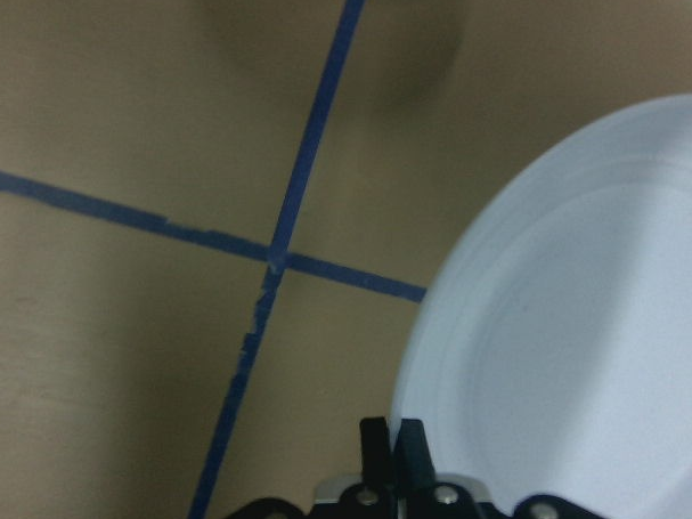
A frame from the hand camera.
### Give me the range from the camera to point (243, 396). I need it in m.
0.313 metres or so.

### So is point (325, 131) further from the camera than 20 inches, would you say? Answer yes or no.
no

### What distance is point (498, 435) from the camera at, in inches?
Around 8.0 inches.

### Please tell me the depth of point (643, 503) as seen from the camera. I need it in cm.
22.0 centimetres from the camera.

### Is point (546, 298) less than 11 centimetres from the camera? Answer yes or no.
no

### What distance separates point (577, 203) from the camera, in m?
Around 0.191 metres.

